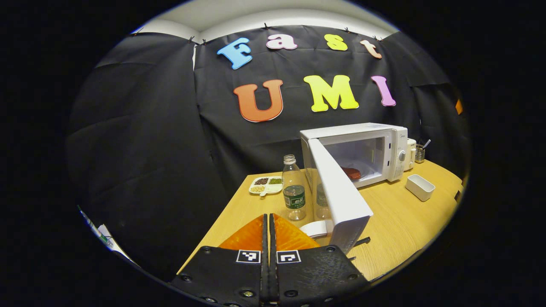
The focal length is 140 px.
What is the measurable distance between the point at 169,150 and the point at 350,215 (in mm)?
738

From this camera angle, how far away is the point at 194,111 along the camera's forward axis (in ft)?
2.227

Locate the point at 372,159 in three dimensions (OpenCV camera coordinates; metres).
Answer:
(0.419, 0.016, 0.451)

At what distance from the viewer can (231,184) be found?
0.851 meters

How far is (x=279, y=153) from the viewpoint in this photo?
2.637ft

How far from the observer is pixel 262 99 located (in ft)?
2.448

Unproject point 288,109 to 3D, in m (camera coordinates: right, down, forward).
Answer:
(0.105, -0.312, 0.756)

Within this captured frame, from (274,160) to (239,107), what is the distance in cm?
41.9

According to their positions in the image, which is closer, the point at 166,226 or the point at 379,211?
the point at 379,211

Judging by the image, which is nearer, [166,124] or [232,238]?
[232,238]

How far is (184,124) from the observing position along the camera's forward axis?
62.0cm

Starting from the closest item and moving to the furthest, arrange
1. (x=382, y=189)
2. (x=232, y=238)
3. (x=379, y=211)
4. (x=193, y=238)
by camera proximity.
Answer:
(x=232, y=238)
(x=379, y=211)
(x=382, y=189)
(x=193, y=238)

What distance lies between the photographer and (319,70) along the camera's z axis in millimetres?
685

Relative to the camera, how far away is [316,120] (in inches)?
30.06

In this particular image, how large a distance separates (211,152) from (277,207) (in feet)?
1.871

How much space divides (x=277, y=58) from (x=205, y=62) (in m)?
0.504

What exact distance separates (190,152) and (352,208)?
0.764 metres

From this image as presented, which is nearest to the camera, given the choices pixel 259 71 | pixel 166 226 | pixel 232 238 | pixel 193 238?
pixel 232 238

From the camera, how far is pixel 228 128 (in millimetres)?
775

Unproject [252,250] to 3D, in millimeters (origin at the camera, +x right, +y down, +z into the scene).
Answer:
(-13, 76, 74)

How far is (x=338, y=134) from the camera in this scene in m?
0.356

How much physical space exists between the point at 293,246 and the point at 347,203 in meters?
0.061

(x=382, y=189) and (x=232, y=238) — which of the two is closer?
(x=232, y=238)
